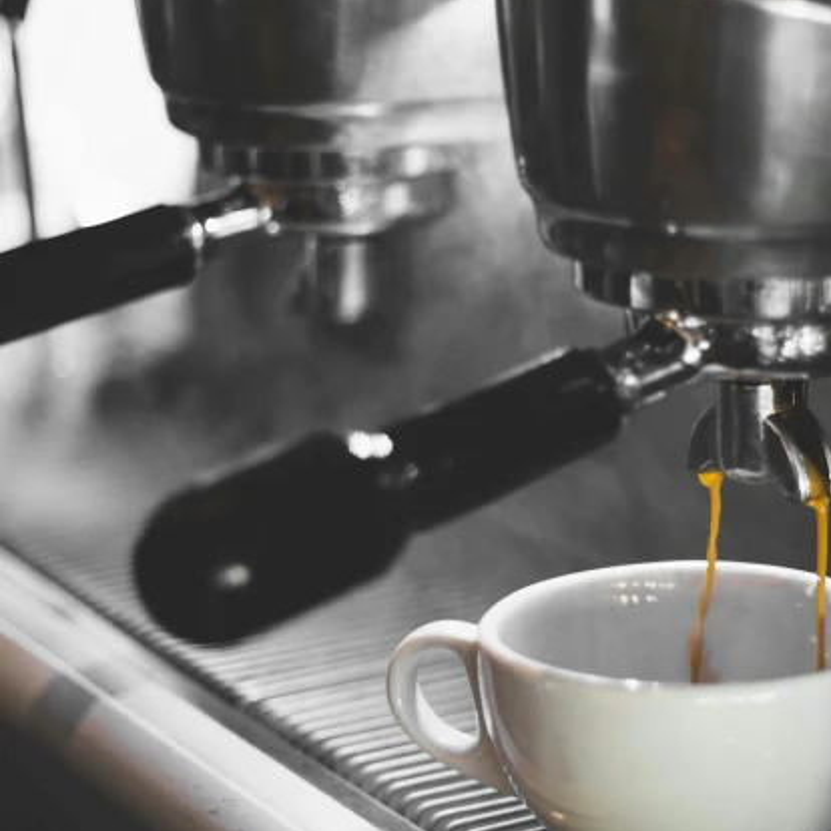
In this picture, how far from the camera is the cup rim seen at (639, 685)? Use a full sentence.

Looking through the camera, the cup rim seen at (639, 685) is about 619 mm away.

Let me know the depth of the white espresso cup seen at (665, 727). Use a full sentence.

Relative to the camera, the white espresso cup seen at (665, 727) sits at a depth of 619 mm.

